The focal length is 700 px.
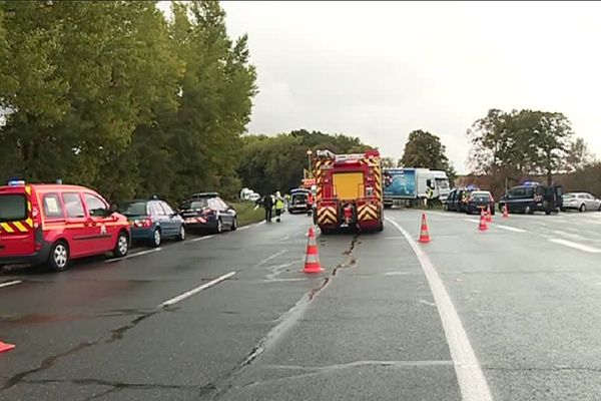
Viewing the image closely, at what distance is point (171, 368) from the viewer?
6137mm

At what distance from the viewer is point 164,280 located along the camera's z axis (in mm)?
12484

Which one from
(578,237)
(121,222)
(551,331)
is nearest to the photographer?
(551,331)

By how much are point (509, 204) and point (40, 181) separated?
1308 inches

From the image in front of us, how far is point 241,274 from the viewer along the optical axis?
42.8ft

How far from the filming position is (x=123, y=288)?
11531mm

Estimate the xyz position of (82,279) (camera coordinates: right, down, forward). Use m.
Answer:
(-4.08, 1.47, 13.04)

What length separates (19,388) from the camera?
5.65m

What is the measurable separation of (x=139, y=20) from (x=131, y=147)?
224 inches

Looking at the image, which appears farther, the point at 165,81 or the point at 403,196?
the point at 403,196

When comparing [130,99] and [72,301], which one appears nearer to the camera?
[72,301]

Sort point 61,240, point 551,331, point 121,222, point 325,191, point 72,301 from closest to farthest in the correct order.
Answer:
point 551,331
point 72,301
point 61,240
point 121,222
point 325,191

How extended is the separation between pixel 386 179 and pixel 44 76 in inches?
754

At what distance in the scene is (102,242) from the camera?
1630 cm

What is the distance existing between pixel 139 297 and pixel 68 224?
519 cm

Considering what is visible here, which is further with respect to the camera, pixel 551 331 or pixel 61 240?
pixel 61 240

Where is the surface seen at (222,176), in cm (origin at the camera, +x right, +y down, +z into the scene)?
(-500, -152, 4481)

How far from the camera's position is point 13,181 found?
46.9 feet

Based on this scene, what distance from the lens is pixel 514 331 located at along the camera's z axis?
7375 millimetres

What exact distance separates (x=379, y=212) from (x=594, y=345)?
1788cm

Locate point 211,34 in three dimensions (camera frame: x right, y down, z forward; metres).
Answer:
(-5.18, -9.68, 40.66)

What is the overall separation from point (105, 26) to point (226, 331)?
12772mm

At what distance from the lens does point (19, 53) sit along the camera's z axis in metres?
15.0
